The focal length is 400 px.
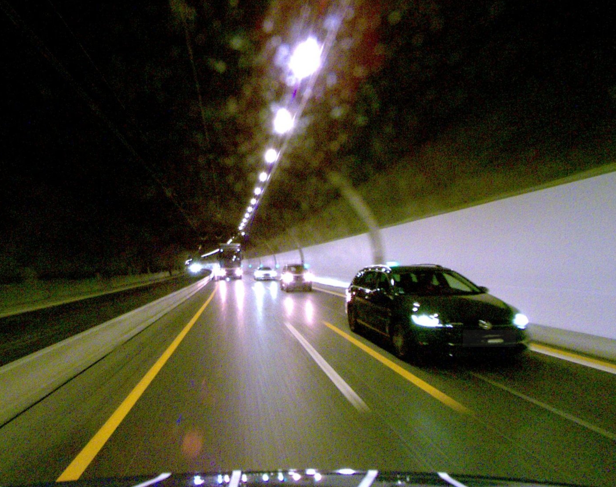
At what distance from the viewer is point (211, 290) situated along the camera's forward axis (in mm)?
25340

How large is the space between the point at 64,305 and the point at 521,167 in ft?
58.0

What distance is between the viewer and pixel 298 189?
25962 millimetres

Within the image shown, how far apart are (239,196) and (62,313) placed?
2547 centimetres

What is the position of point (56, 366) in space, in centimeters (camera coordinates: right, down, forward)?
(-326, 158, 464)

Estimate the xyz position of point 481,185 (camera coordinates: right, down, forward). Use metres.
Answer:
(4.33, -1.47, 11.56)

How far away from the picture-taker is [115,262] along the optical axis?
31067mm

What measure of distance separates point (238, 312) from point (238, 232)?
172 ft

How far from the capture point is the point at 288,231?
40524 mm

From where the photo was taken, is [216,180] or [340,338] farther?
[216,180]

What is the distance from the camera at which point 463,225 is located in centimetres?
1310

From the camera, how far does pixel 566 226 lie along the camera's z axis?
9452 millimetres

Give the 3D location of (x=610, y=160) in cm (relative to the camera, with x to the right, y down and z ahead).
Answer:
(508, -140, 812)

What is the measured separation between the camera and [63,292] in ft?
66.2

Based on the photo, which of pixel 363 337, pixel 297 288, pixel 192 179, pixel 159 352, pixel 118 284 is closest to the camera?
pixel 159 352

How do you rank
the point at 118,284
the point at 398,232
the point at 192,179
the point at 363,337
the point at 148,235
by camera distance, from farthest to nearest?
the point at 148,235 → the point at 118,284 → the point at 192,179 → the point at 398,232 → the point at 363,337

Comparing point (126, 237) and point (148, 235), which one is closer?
point (126, 237)

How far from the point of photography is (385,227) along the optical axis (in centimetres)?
1872

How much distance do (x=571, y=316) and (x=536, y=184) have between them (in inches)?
114

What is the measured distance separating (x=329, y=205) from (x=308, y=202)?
125 inches

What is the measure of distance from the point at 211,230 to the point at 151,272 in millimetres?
28665

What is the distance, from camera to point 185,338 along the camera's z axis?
897 cm

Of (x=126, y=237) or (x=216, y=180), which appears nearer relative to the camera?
(x=216, y=180)
